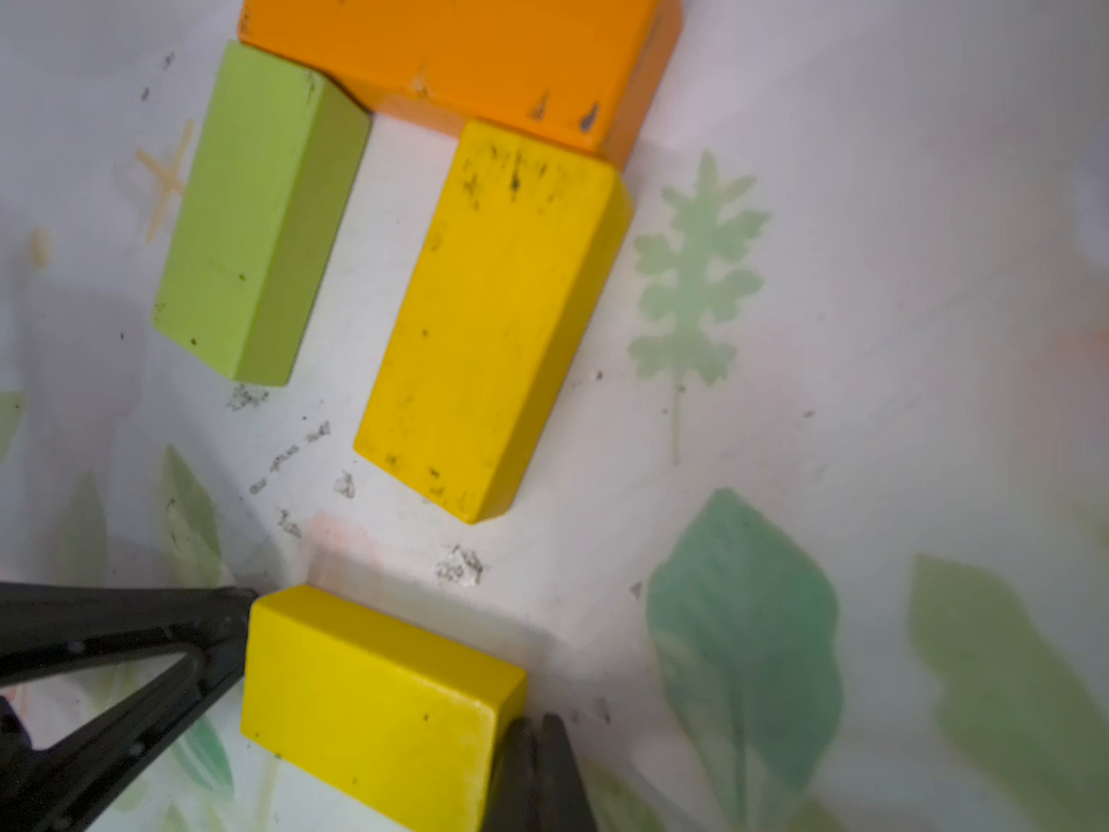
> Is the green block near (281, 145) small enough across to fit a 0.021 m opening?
no
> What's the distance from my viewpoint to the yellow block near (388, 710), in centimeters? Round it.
Approximately 10 cm.
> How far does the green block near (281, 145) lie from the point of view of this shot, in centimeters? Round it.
Around 10 cm.
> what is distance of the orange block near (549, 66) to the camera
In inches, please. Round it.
Roughly 3 in.
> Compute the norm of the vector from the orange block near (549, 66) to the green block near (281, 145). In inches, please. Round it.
Just about 2 in.
